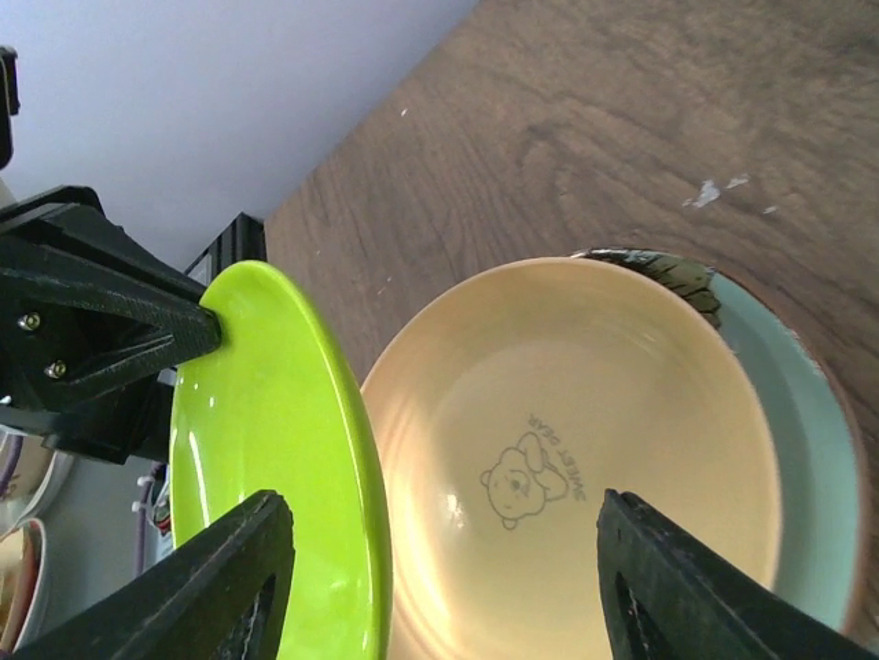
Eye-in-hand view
**Sideways adjustment for the plate @ x=267, y=415? Use millimeters. Tell me briefly.**
Maybe 60 mm left.

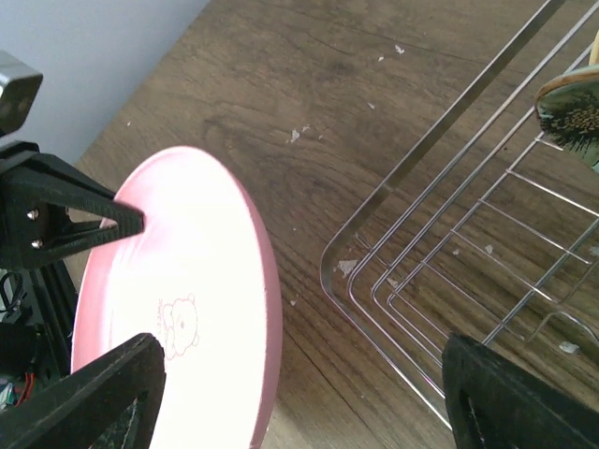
**Sideways adjustment for the pink plate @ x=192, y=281? Use millimeters. Tell me briefly.**
Maybe 64 mm left.

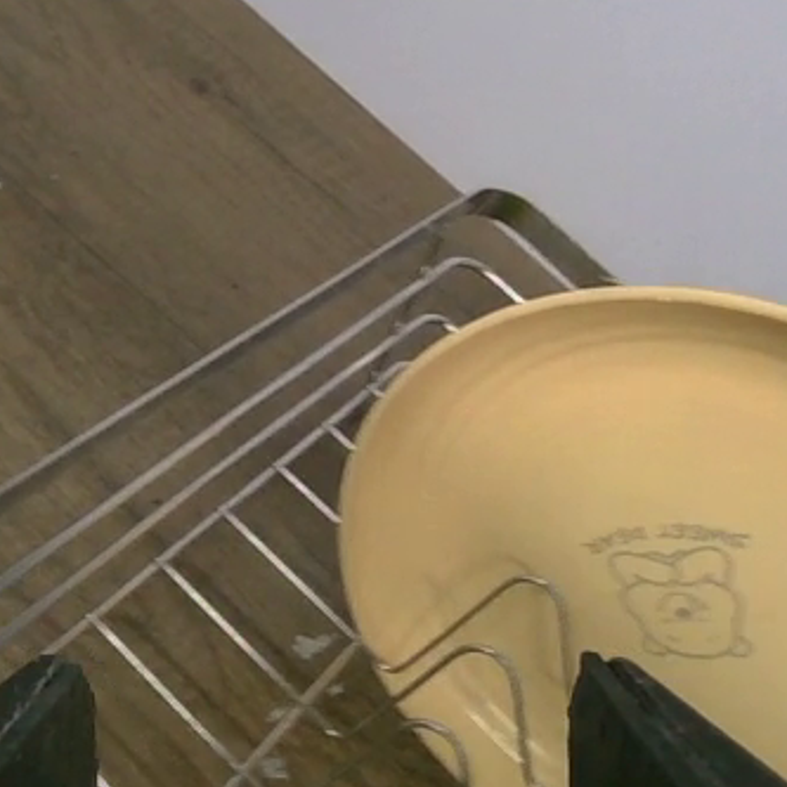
**Sideways adjustment for the orange-yellow plate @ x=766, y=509? Use millimeters. Tell me briefly.**
Maybe 111 mm right.

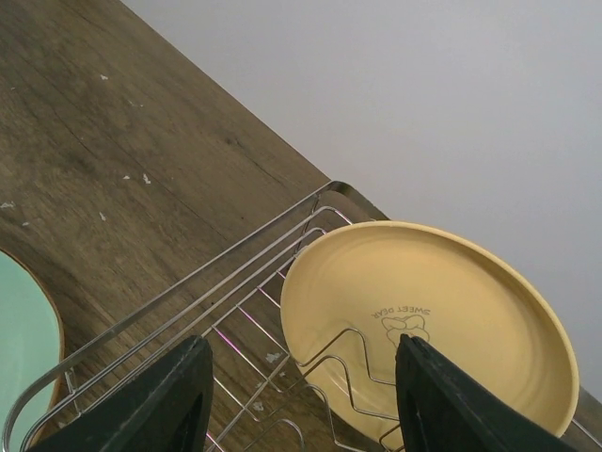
**Sideways adjustment for the orange-yellow plate @ x=386, y=280? Use millimeters. Tell me briefly.**
Maybe 59 mm right.

